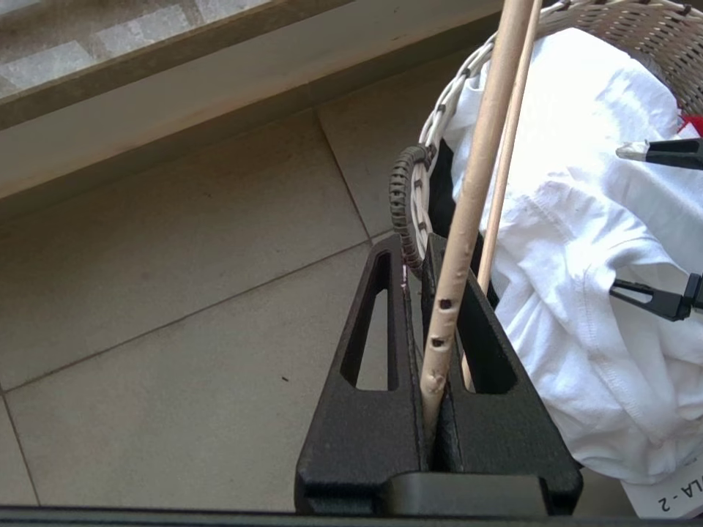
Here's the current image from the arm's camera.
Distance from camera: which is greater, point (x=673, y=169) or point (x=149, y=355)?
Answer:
point (x=149, y=355)
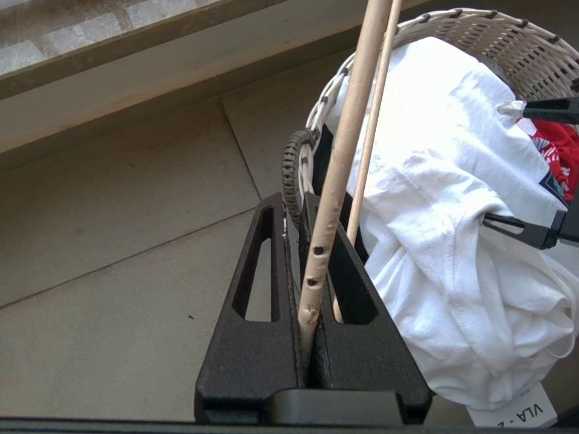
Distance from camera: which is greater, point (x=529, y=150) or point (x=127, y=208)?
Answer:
point (x=127, y=208)
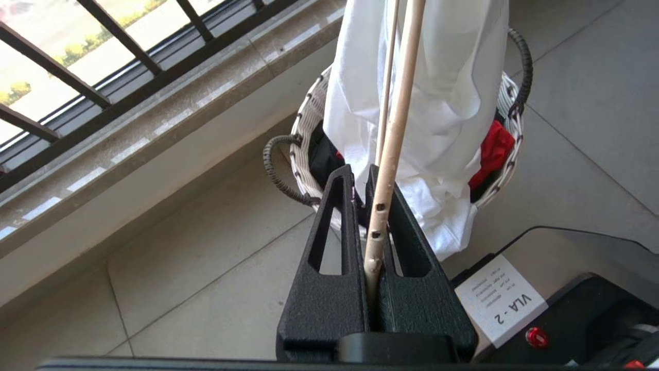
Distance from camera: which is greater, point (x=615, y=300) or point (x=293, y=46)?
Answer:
point (x=293, y=46)
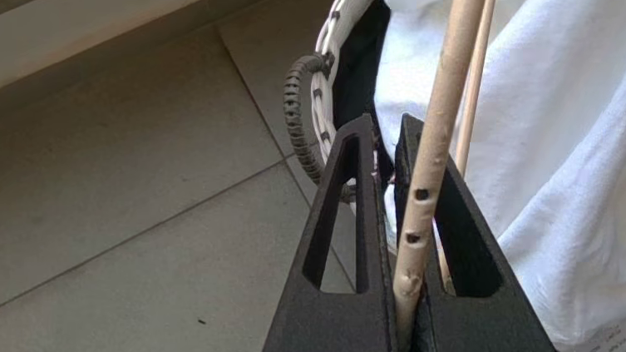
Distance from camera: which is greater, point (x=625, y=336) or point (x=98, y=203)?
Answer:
point (x=98, y=203)
